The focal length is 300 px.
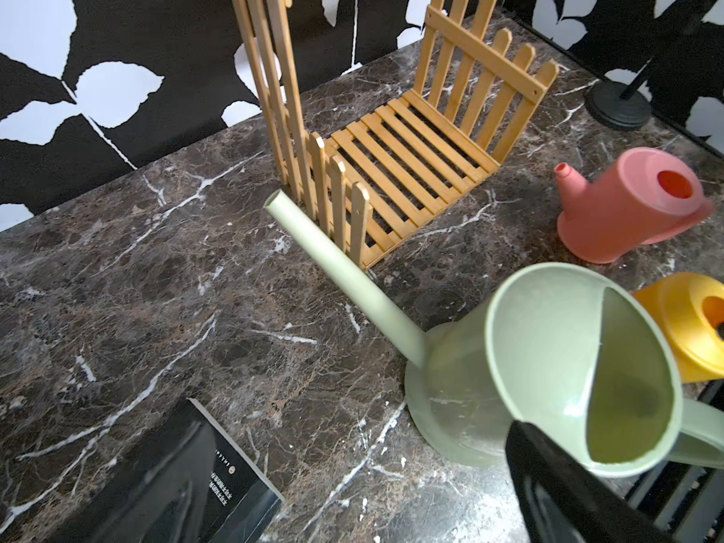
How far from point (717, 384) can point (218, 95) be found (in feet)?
2.598

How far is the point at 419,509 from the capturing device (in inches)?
12.64

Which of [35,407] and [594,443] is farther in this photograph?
[35,407]

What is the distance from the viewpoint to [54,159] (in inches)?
16.04

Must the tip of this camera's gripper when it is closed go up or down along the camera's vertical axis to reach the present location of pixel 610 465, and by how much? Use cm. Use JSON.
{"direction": "down", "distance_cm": 4.8}

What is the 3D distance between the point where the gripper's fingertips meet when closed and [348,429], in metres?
0.277

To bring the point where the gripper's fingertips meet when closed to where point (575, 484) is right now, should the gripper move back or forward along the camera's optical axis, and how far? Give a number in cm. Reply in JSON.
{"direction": "back", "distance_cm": 2.6}

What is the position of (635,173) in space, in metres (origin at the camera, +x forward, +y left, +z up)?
(0.355, -0.319, 0.107)

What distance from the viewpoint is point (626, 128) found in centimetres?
55.2

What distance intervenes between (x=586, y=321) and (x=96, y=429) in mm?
482

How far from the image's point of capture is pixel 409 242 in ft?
1.461

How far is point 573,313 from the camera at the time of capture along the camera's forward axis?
0.701ft

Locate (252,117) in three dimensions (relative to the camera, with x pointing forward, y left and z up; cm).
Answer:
(53.3, 19.5, 25.7)

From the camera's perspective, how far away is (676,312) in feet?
0.944

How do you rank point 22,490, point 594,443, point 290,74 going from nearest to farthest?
point 594,443, point 290,74, point 22,490

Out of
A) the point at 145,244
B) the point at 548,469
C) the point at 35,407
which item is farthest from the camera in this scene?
the point at 145,244

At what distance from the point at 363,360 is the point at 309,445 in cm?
10.4

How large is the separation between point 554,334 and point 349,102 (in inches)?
19.92

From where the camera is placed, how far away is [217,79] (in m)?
0.467

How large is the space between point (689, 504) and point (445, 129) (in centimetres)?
53.3

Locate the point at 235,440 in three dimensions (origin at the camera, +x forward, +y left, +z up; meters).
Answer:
(0.337, 0.139, -0.173)

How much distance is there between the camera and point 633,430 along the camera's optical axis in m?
0.182

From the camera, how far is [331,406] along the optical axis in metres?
0.355

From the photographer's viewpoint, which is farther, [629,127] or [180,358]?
[629,127]

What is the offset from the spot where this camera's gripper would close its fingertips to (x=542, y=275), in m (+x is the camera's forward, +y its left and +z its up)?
(0.109, -0.122, 0.045)

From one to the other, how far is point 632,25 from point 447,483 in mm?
864

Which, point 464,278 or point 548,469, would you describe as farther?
point 464,278
